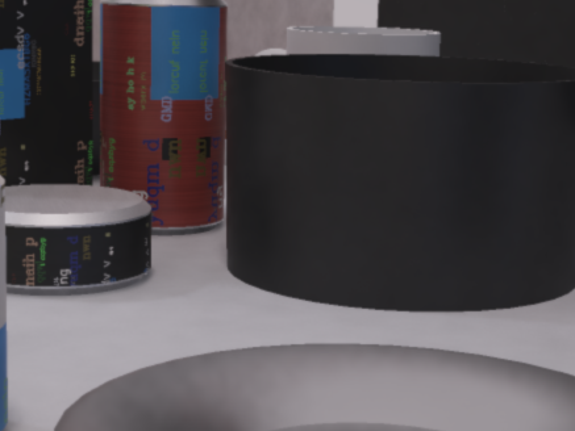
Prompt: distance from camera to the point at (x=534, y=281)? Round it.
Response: Maybe 0.58 m.

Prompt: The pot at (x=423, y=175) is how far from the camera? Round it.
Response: About 0.55 m.

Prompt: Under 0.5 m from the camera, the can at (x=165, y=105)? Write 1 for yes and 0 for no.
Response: 0

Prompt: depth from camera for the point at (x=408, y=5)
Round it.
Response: About 1.06 m from the camera.

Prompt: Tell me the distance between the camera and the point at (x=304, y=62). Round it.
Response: Depth: 0.69 m.

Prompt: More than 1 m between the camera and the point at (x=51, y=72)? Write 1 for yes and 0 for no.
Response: 0

